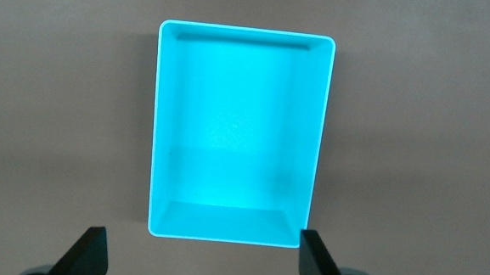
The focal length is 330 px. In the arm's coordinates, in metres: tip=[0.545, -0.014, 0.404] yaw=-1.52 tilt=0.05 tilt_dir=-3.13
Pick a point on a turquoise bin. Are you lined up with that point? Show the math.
Turquoise bin: at (241, 92)
Going straight down, the gripper lands at: (219, 112)
Gap right in the image ≈ 0.038 m
Gap up in the image ≈ 0.034 m
Image right, in the arm's axes = (cos(yaw), sin(yaw)) = (cos(-1.52), sin(-1.52)) = (0.051, -0.999)
Image up, in the arm's axes = (-sin(yaw), cos(yaw)) = (0.999, 0.051)
Move = gap right × image right + gap up × image up = 0.038 × (0.051, -0.999) + 0.034 × (0.999, 0.051) = (0.036, -0.036) m
Target = tip + move = (0.545, -0.014) + (0.036, -0.036) = (0.581, -0.050) m
Distance to move = √(0.036² + (-0.036)²) = 0.051 m
Lined up (within 0.02 m)? 0.051 ≥ 0.02, so no
